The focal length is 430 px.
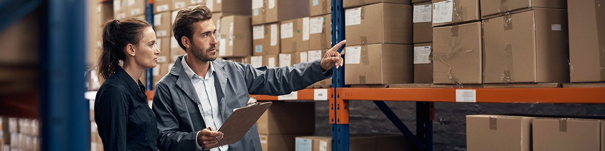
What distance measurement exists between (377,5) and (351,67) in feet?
1.43

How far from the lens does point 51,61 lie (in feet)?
2.23

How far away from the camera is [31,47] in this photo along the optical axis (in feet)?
2.25

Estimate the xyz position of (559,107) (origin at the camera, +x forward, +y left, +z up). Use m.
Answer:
(3.72, -2.24, -0.28)

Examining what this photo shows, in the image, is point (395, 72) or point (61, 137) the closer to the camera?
point (61, 137)

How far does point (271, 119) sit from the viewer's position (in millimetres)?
3459

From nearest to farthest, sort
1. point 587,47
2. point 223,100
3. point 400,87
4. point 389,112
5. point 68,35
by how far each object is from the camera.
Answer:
point 68,35 → point 587,47 → point 223,100 → point 400,87 → point 389,112

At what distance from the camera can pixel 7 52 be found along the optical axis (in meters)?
0.65

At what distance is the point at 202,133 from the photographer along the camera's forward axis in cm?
182

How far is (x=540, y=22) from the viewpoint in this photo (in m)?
1.83

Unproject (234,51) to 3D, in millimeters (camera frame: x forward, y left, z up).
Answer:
(3602, 574, 203)

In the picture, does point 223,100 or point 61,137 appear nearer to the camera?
point 61,137

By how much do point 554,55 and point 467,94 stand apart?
0.42 m

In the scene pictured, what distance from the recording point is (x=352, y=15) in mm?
2734

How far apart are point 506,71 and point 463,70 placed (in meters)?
0.22

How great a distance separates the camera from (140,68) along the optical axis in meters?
1.82

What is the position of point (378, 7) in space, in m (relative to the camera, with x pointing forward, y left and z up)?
(2.57, -0.46, 0.41)

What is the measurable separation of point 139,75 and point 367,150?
177cm

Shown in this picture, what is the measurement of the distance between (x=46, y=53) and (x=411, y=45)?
7.53ft

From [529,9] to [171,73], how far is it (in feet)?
5.51

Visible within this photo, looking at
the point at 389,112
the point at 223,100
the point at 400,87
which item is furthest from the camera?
the point at 389,112

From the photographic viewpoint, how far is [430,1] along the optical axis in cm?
260
